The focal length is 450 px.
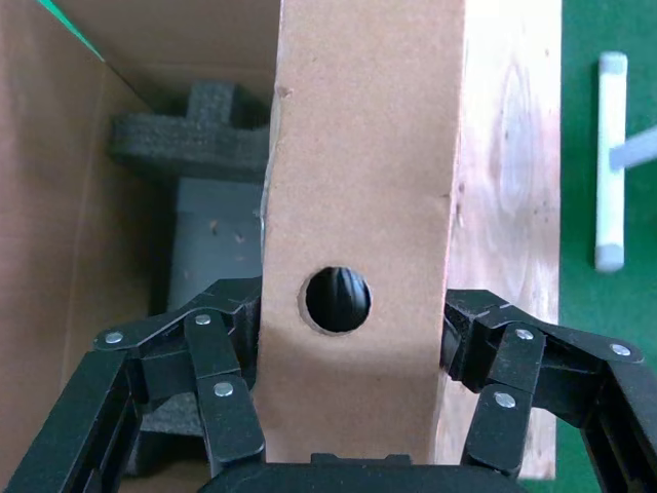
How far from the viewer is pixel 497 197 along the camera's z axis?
1044 mm

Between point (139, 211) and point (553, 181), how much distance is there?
3.061ft

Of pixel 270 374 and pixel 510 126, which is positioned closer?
pixel 270 374

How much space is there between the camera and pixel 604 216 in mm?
1127

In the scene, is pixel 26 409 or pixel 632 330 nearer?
pixel 26 409

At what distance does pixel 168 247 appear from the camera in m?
0.53

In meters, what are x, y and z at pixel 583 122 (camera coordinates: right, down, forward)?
(0.643, -0.313, 1.149)

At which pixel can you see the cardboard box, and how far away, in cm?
(356, 204), 11.9 cm

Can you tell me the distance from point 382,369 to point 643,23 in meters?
1.45

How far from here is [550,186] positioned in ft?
3.47

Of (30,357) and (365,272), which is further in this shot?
(30,357)

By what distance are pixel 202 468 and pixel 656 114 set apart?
132.7cm

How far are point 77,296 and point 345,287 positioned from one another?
1.196 ft

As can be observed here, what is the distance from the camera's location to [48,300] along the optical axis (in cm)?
36.1

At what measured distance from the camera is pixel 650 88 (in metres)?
1.17

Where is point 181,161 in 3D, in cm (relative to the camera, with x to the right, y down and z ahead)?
(-14.4, -8.3, 43.2)

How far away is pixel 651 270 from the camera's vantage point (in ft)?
3.75

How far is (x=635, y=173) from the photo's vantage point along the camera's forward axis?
1.15 meters
